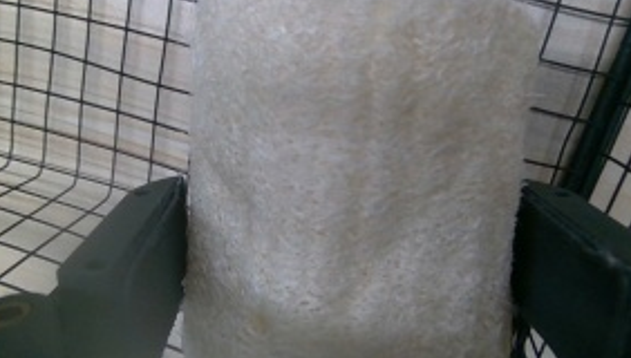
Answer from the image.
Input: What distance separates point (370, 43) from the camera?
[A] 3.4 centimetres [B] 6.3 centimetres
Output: [B] 6.3 centimetres
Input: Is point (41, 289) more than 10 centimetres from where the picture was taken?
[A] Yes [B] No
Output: [A] Yes
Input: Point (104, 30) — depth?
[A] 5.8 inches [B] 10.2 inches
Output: [A] 5.8 inches
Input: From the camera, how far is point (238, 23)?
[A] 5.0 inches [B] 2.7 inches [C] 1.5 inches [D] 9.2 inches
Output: [B] 2.7 inches
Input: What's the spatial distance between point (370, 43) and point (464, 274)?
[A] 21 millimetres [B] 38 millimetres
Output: [B] 38 millimetres
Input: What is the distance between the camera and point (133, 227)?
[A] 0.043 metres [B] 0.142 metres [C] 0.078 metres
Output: [C] 0.078 metres
